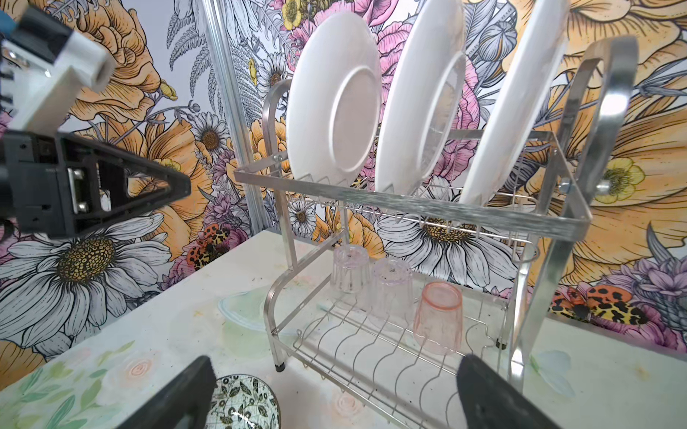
Question: Tell me if pixel <323, 225> is farther away than pixel <607, 149>. Format: JSON
Answer: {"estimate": true}

Question: Tell me how far it is between pixel <196, 146> and pixel <450, 101>. Report lengths in cm. Format: JSON
Answer: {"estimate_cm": 68.7}

Question: How far does pixel <69, 199> lie from the point of view of this shot in cm? Format: JSON
Answer: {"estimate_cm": 15.9}

